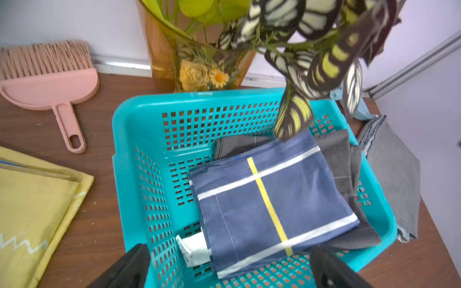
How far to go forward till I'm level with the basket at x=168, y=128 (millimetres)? Around 154 millimetres to go.
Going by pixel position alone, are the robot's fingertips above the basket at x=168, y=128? No.
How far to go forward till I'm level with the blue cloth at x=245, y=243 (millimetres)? Around 90 millimetres to go.
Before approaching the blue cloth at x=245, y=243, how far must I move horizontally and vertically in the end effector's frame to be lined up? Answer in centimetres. It's 2.3 centimetres right and 13.5 centimetres down in the gripper's frame.
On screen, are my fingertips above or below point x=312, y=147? The fingertips appear below point x=312, y=147 in the camera image.
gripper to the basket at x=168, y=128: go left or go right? left
